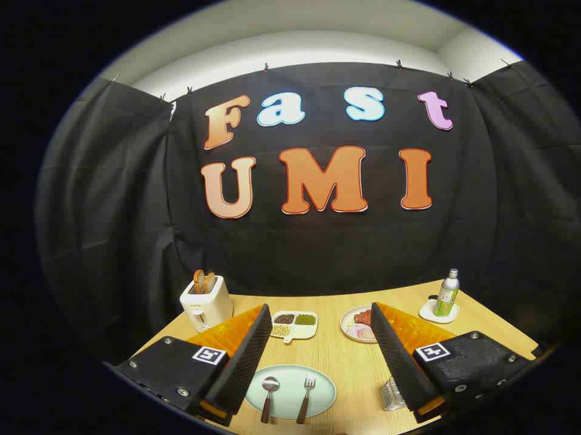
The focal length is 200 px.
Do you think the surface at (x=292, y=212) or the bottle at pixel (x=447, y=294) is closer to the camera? bottle at pixel (x=447, y=294)
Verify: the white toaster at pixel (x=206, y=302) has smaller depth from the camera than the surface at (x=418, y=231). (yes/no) yes
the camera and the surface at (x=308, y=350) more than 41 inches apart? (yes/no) no
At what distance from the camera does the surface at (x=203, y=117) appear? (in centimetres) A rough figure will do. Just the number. 91
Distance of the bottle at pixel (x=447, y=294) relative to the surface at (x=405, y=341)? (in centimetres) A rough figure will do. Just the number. 54
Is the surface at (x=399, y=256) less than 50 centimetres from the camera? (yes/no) no
